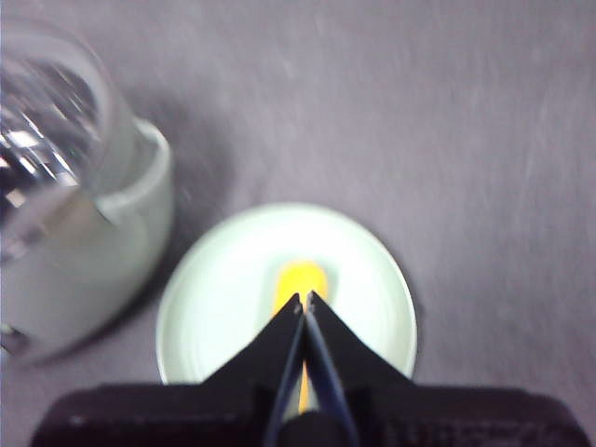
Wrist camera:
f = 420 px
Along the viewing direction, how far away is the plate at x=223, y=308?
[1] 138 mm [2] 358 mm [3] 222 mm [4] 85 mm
[2] 358 mm

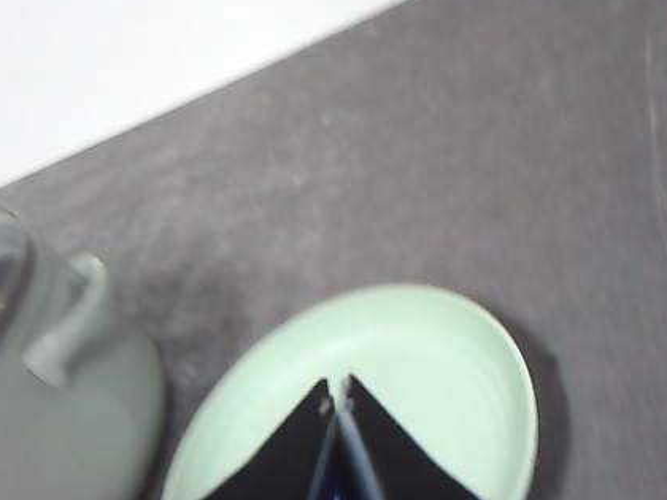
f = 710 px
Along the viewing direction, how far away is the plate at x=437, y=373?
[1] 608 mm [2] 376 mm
[2] 376 mm

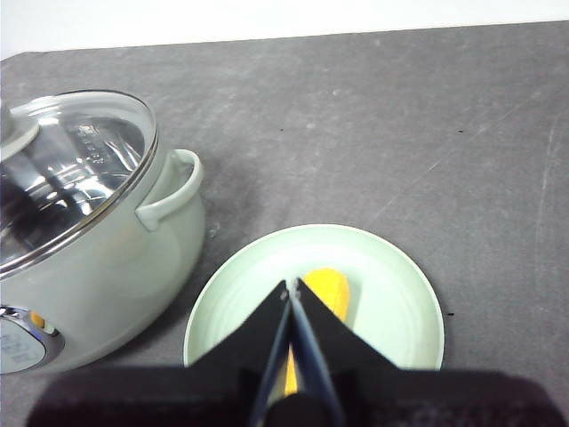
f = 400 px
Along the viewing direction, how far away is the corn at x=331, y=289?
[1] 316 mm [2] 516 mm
[1] 316 mm

